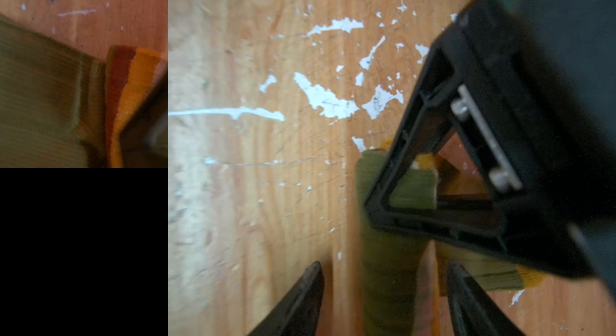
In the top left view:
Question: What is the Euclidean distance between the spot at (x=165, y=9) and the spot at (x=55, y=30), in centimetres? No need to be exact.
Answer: The distance is about 7 centimetres.

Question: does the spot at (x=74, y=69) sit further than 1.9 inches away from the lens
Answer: yes

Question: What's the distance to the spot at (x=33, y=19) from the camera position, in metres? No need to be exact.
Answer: I'd estimate 0.10 metres.

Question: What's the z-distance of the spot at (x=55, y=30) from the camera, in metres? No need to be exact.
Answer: The camera is 0.10 metres from the spot at (x=55, y=30).

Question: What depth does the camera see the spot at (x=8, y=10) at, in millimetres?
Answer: 96 millimetres, roughly.

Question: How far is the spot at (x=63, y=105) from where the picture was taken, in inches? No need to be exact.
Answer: It's 4 inches away.

